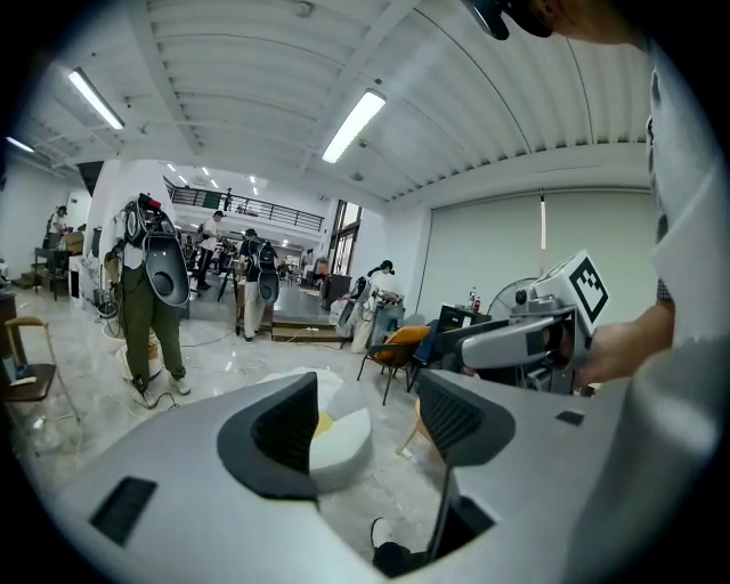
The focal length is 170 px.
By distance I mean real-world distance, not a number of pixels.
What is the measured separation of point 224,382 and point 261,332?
50.37 inches

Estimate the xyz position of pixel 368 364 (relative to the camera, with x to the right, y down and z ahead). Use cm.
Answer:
(5.6, 99.6, 219.1)

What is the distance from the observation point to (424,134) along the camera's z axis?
1411 mm

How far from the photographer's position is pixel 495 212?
1.732m

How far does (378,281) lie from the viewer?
2376mm

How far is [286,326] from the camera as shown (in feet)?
8.464

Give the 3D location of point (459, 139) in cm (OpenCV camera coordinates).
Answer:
(100.1, -160.0, 134.5)

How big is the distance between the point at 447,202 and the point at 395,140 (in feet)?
3.783

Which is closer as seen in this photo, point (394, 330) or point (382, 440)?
point (382, 440)

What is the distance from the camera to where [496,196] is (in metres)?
1.675

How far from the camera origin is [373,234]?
12.475ft

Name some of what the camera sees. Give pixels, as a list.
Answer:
- seat [341,439]

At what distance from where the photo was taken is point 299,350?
2.164 metres

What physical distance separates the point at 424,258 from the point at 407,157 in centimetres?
149.7

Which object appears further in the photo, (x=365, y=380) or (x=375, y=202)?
(x=375, y=202)

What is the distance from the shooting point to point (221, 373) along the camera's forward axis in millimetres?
1262

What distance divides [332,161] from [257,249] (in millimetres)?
1452
